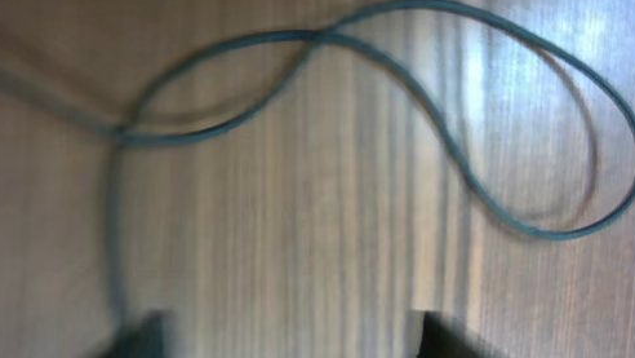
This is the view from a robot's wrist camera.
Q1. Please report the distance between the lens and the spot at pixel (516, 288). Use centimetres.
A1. ~23.5 cm

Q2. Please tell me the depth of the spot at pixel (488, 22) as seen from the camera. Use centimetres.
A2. ~22.6 cm

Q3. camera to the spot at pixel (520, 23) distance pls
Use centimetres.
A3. ~22.9 cm

